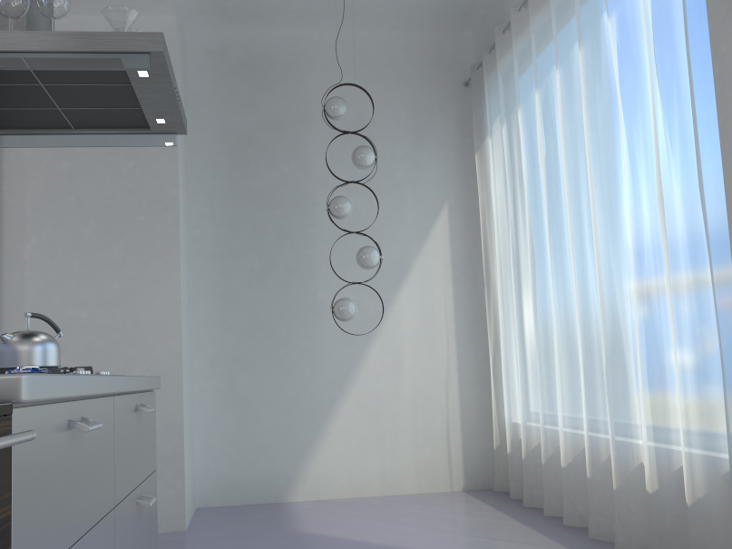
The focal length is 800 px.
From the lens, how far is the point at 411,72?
6.22 m

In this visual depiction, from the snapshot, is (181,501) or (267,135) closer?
(181,501)

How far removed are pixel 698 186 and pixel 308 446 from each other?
356cm

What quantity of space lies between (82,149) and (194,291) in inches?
52.3

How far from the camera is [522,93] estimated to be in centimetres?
493

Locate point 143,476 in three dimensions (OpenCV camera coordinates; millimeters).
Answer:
(-892, 812, 3211)

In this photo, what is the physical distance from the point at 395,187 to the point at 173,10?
2.03 m

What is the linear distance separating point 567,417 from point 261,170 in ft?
9.52

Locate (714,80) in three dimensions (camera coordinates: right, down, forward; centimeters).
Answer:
(121, -67, 281)

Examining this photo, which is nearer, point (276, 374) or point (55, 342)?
point (55, 342)

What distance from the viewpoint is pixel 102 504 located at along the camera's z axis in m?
2.36

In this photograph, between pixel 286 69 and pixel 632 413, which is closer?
pixel 632 413

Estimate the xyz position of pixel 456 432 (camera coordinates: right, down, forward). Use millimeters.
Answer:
(666, 1160, 5913)

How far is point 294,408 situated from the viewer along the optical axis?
578 centimetres

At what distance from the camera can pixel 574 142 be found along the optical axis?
13.9 feet

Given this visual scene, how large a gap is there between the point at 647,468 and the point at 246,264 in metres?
3.31

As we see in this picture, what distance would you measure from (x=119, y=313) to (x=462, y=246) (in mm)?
2587

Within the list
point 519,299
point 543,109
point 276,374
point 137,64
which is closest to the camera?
point 137,64

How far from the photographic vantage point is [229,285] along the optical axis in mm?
5829

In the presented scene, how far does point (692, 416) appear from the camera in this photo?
3.12 meters

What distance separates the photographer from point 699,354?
3.10 m

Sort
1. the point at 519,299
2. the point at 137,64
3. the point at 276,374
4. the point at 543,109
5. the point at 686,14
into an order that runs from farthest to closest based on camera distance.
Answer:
the point at 276,374 → the point at 519,299 → the point at 543,109 → the point at 686,14 → the point at 137,64

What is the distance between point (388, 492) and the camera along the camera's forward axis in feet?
19.0
